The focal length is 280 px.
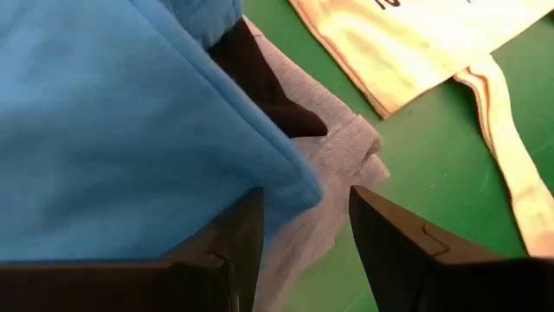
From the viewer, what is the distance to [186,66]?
0.079 meters

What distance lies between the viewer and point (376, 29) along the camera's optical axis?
21.7cm

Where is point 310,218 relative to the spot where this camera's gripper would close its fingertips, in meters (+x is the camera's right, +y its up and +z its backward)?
(0.008, -0.014, -0.035)

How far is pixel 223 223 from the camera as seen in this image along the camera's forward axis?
0.243 ft

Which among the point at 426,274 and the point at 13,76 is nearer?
the point at 426,274

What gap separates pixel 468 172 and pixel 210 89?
8.19 inches

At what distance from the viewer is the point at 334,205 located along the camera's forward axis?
151 millimetres

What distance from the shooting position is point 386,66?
0.210m

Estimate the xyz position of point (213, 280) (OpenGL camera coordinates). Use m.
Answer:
(-0.011, -0.022, -0.049)

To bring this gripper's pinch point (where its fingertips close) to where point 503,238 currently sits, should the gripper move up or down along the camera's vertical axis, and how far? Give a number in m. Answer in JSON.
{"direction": "down", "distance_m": 0.041}

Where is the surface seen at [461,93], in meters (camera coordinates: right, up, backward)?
(0.149, 0.050, -0.222)

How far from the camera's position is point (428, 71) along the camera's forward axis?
0.690 feet

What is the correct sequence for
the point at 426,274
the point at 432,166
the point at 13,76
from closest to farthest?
the point at 426,274 < the point at 13,76 < the point at 432,166

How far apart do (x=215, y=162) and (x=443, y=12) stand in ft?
0.778

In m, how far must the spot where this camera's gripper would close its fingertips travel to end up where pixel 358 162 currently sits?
0.056

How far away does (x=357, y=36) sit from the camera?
21.3 cm

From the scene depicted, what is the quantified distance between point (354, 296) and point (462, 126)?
0.151m

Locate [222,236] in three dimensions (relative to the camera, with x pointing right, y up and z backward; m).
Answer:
(-0.012, -0.019, -0.067)

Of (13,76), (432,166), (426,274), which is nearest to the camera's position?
(426,274)

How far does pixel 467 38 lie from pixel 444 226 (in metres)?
0.150

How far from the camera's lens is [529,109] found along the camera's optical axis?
0.223m

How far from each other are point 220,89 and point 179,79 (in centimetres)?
1.2

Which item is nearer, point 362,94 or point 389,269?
point 389,269

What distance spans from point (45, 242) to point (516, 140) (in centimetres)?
28.6

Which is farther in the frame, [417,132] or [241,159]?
[417,132]

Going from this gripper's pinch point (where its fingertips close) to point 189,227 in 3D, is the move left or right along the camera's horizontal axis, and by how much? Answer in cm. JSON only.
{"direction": "left", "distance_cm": 4.1}

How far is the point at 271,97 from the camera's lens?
0.137 m
